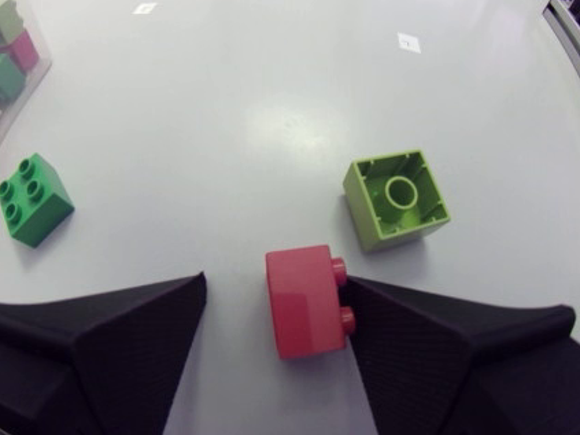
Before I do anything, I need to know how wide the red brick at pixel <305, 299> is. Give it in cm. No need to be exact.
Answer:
Approximately 2 cm.
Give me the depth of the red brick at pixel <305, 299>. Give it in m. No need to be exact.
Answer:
I'd estimate 0.08 m.
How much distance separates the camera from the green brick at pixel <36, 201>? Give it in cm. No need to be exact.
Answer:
The depth is 11 cm.
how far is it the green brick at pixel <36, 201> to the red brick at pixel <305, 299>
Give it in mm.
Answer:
roughly 119 mm
